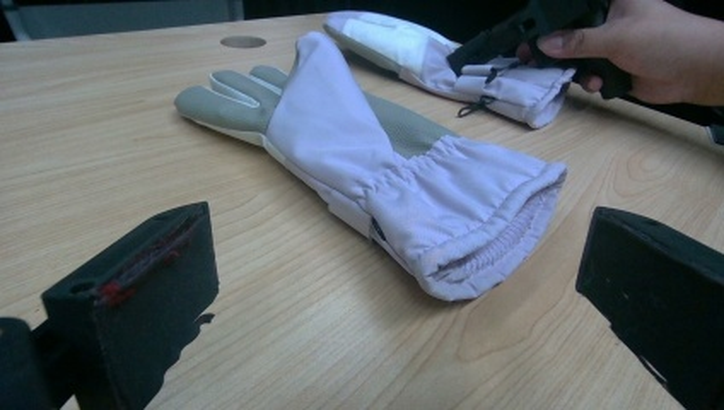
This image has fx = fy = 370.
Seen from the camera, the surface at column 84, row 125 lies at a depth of 24.5 centimeters.
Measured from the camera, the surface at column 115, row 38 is 38.9 centimeters away.
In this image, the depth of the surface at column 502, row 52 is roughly 31.8 centimeters.
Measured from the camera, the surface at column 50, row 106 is 26.0 centimeters away.
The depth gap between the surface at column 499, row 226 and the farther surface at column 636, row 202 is 7.8 centimeters.
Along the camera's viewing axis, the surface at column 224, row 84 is 26.0 centimeters out.
